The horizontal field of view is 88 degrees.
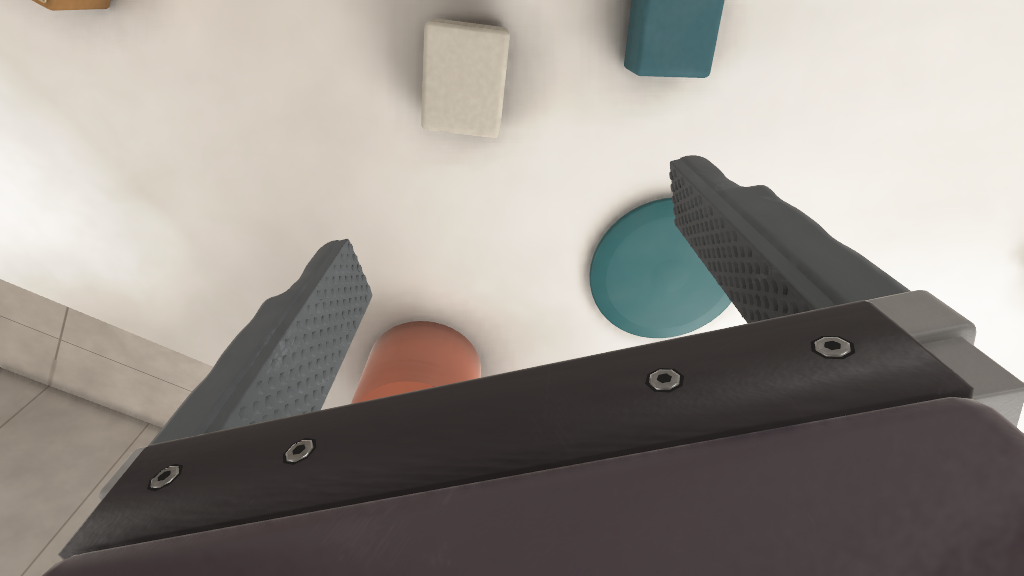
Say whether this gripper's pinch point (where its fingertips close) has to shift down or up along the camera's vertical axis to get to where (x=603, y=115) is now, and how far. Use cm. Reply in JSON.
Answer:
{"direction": "up", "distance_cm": 12.5}

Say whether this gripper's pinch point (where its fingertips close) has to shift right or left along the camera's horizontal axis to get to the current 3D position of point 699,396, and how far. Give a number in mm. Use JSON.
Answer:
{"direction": "right", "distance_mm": 23}

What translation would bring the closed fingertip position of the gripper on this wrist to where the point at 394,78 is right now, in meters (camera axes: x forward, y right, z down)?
(0.245, -0.095, -0.150)

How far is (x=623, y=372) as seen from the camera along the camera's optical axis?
0.071 metres

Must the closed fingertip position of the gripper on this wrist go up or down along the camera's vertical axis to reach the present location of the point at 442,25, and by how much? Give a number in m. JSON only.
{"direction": "up", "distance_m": 0.162}

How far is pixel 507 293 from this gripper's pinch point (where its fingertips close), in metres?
0.343

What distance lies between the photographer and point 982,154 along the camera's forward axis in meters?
0.465

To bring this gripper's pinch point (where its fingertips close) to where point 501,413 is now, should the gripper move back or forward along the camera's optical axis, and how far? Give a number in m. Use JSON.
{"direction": "back", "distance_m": 0.115}

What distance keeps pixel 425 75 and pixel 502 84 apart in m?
0.056

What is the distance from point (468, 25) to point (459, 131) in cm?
7.3

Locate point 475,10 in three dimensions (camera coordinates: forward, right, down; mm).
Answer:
(407, -28, -213)

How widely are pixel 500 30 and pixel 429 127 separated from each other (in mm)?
85

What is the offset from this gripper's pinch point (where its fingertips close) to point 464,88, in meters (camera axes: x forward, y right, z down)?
(0.202, -0.035, -0.126)

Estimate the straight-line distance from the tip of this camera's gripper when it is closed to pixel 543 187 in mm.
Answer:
300

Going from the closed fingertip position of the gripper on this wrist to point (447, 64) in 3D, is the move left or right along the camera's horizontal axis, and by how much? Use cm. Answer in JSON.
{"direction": "left", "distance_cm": 4.6}

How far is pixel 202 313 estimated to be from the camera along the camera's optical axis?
53.5cm

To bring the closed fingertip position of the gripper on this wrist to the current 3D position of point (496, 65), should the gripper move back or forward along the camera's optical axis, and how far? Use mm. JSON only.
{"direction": "forward", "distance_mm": 195}

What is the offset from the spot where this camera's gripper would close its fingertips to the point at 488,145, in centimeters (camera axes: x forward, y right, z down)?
(27.2, -2.0, -10.3)

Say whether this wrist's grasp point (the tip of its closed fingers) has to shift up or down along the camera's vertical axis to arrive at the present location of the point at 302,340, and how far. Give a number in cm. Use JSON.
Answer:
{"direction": "down", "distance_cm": 3.3}

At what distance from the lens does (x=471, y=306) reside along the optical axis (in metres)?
0.534
